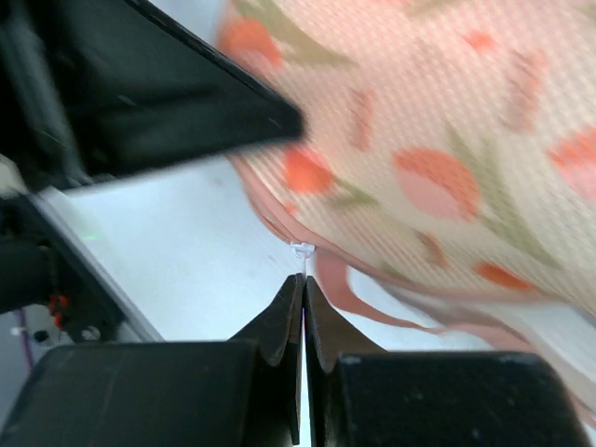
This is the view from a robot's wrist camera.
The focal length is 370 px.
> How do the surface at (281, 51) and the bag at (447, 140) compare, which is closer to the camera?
The bag at (447, 140), by the look of it.
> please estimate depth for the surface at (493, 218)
Roughly 11.4 cm from the viewpoint.
